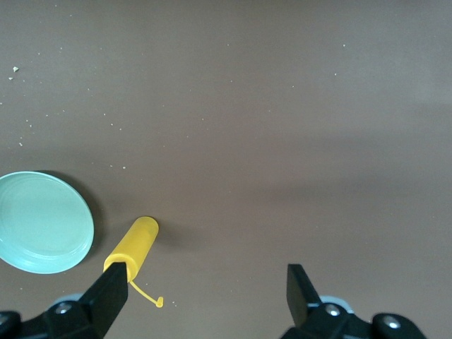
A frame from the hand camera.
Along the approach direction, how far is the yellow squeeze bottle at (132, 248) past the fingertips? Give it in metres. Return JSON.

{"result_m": 0.230}

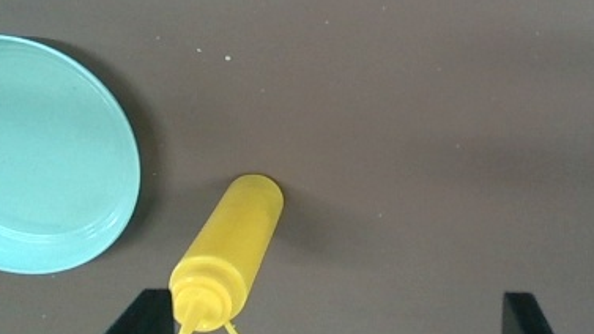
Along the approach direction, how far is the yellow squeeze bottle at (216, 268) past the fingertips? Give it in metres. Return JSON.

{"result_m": 0.198}

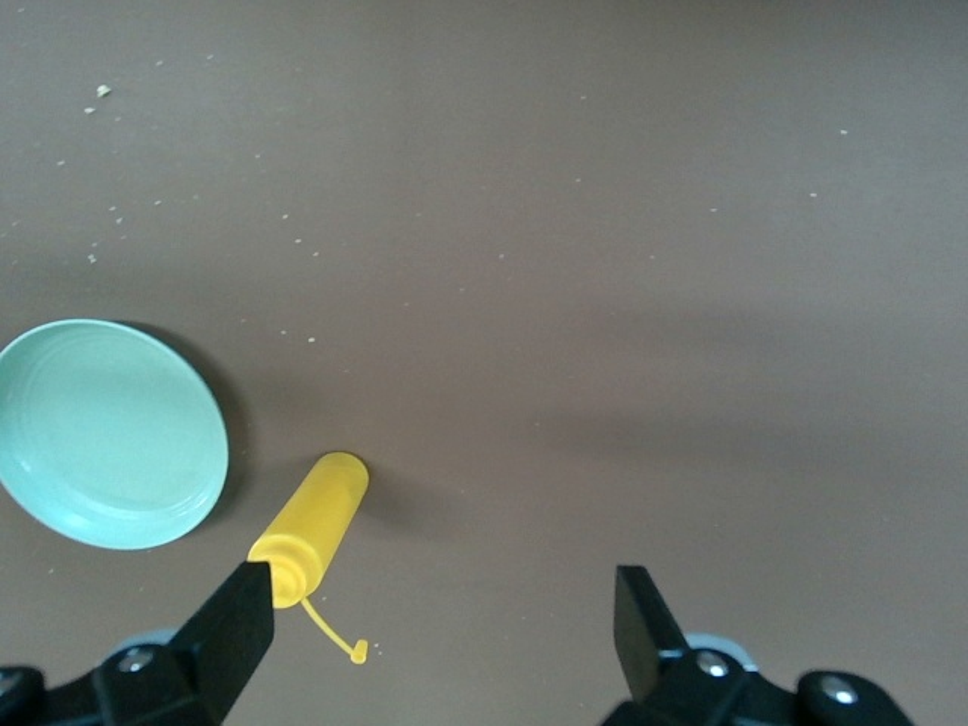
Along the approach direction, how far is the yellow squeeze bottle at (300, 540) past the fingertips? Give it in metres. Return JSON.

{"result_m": 0.194}

